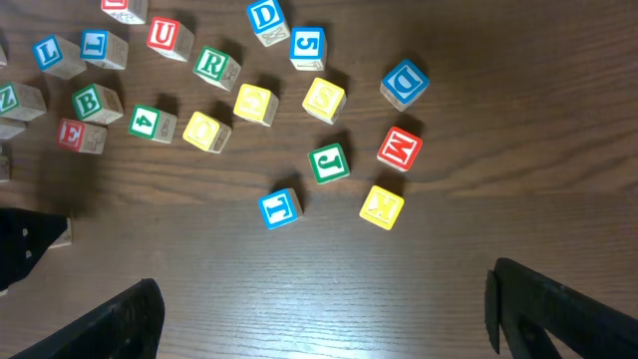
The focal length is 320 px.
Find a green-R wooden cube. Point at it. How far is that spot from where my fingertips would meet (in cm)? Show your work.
Where the fingertips would meet: at (315, 296), depth ≈ 9.5 cm
Green-R wooden cube: at (329, 163), depth ≈ 29.0 cm
Forward = object depth - fingertip depth = 29.0 - 9.5 = 19.5 cm
Right of the fingertips ≈ 1.2 cm
Down from the fingertips ≈ -4.8 cm
Straight-line distance = √(forward² + right² + down²) = √(19.5² + 1.2² + (-4.8)²) = 20.1 cm
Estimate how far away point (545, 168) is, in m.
0.290
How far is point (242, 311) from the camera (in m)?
0.331
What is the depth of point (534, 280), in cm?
7.6
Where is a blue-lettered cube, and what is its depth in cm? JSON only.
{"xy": [56, 53], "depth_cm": 33.5}
